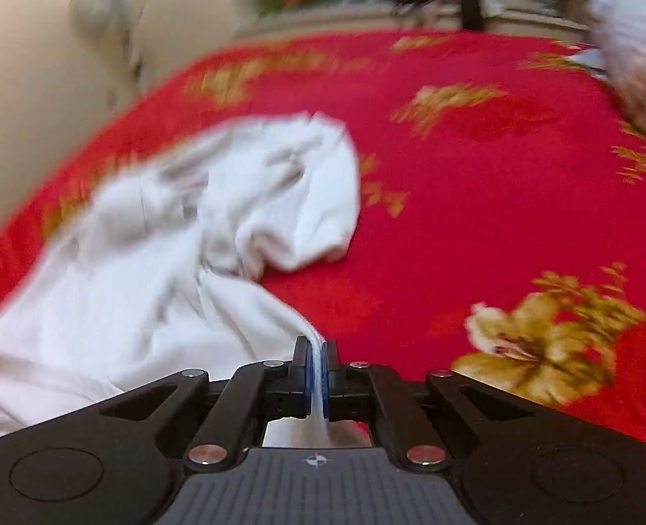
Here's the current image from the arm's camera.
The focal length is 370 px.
Depth of pixel (172, 140) minus depth of pixel (430, 361)? 39.5 centimetres more distance.
Estimate the camera's range to pixel (160, 365). I'd say 24.6 centimetres.
I'm trying to figure out how much farther back pixel (508, 154) is than pixel (522, 202). Any idea? My estimate is 8.4 centimetres.
